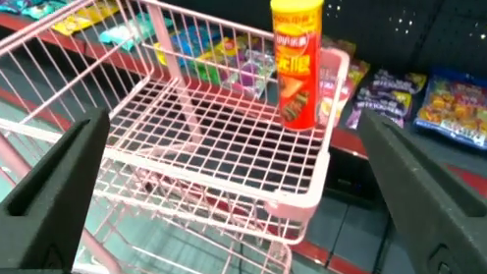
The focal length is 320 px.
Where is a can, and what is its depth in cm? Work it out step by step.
Position in the image: (299, 59)
Endpoints: (275, 59), (318, 59)
Span in the image = 318 - 275 = 43 px
Real span ≈ 6.1 cm
Depth = focal length * real span / span in the image = 320 * 6.1 / 43 = 45.4 cm
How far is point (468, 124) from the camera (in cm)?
63.4
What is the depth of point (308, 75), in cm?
46.6
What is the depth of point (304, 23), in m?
0.417
